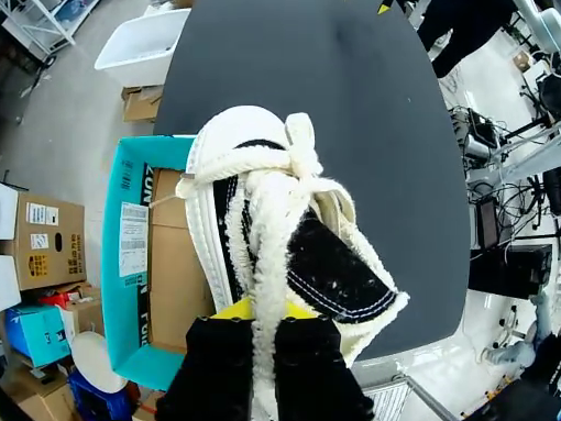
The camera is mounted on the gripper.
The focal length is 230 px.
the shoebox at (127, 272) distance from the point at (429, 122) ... 66.9 cm
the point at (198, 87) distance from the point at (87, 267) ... 137.6 cm
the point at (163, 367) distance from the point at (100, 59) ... 111.7 cm
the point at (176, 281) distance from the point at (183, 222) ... 10.9 cm
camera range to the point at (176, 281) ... 37.2 cm
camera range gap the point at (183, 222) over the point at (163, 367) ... 12.1 cm
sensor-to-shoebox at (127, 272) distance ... 28.4 cm
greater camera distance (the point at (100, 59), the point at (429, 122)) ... the point at (100, 59)
